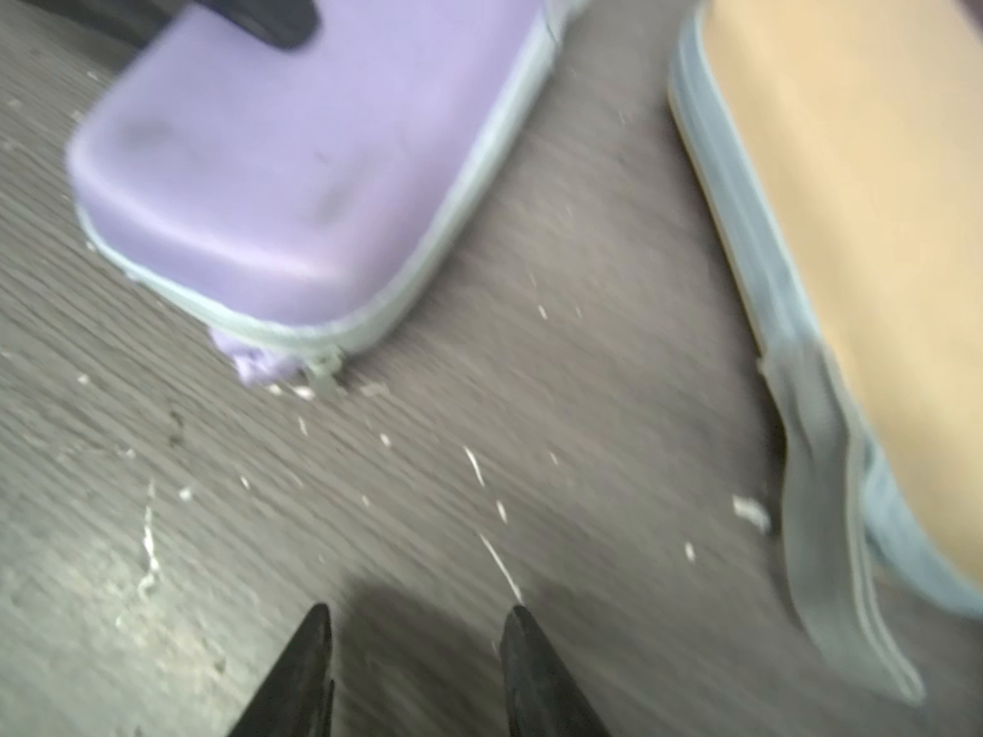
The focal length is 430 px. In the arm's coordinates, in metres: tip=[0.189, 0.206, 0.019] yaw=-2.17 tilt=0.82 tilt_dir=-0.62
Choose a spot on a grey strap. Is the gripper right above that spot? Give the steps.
Grey strap: pixel (827, 559)
Spot straight below the gripper: (436, 620)
Gap right in the picture ≈ 0.087 m
Gap up in the picture ≈ 0.013 m
Picture right, in the arm's axes = (cos(yaw), sin(yaw)) = (cos(-2.17), sin(-2.17)) = (-0.564, -0.826)
Picture up, in the arm's axes = (-sin(yaw), cos(yaw)) = (0.826, -0.564)
Move = gap right * picture right + gap up * picture up = 0.087 * (-0.564, -0.826) + 0.013 * (0.826, -0.564) = (-0.038, -0.079) m
Goal = tip + move = (0.189, 0.206) + (-0.038, -0.079) = (0.151, 0.127) m
Length of the move = sqrt((-0.038)^2 + (-0.079)^2) = 0.088 m
Lined up (within 0.02 m)? 0.088 >= 0.02, so no
